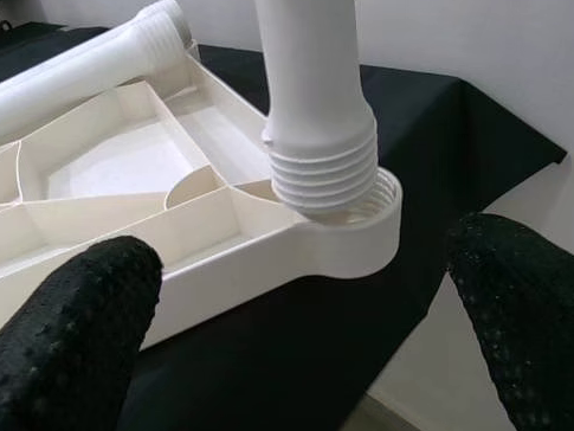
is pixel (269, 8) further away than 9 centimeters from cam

Yes.

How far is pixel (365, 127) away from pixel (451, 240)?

10.6 centimeters

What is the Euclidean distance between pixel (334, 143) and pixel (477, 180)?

25.3 centimeters or so.

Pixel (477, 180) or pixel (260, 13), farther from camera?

Pixel (477, 180), I'd say.

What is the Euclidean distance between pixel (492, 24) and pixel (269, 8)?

They're about 26.8 centimeters apart.

